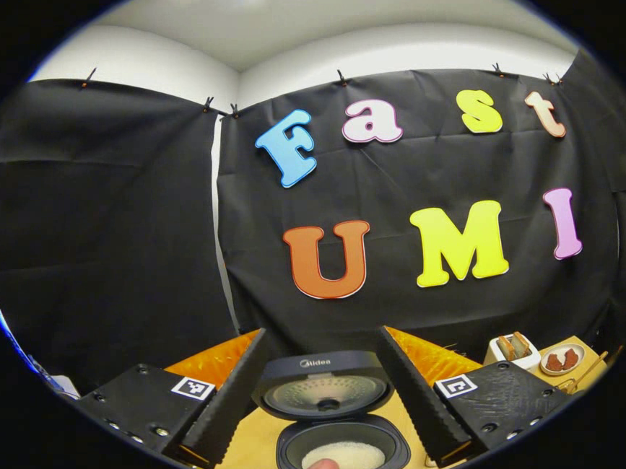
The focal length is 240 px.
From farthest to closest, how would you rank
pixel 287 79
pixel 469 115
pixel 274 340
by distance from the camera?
pixel 287 79
pixel 274 340
pixel 469 115

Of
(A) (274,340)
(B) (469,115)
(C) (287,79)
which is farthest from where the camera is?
(C) (287,79)

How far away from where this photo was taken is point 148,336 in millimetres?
558

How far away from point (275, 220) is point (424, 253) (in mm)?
551

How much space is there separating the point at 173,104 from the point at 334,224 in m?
0.917

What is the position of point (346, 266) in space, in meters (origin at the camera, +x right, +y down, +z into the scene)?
(0.111, 0.123, 0.763)

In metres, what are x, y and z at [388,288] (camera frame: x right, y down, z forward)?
(0.240, 0.202, 0.699)

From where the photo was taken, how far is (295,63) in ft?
3.423

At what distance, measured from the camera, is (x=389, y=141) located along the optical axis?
0.733 m

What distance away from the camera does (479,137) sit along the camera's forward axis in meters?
0.591

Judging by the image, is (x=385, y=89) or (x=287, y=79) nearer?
(x=385, y=89)

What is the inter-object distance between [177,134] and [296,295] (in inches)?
34.64

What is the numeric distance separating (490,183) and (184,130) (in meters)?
1.203

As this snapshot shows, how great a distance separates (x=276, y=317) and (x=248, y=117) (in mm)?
1005

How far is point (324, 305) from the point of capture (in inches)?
30.36

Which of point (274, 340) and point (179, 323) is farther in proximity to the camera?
point (274, 340)

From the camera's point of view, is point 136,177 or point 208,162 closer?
point 136,177

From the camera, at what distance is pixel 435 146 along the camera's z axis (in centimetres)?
66.5

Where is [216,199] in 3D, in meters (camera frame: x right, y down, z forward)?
(-0.421, -0.170, 0.937)

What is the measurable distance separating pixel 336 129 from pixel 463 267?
0.728 m

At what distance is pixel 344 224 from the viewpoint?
2.538 ft

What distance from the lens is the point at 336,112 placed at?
2.673 ft

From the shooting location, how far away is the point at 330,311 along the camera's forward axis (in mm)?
760
